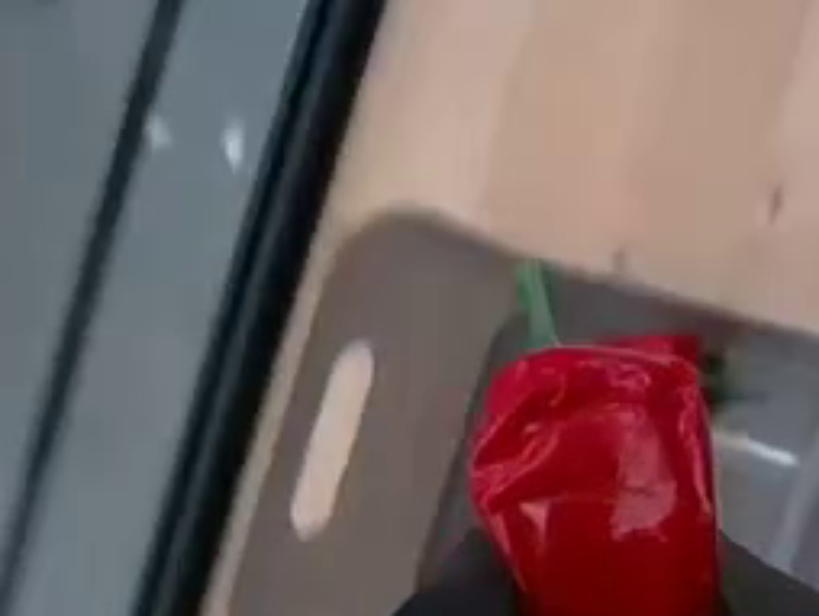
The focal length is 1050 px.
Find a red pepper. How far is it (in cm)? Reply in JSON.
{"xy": [594, 433], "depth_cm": 8.6}
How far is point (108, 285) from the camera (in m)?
1.66
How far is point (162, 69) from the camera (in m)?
1.66
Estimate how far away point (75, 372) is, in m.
1.68
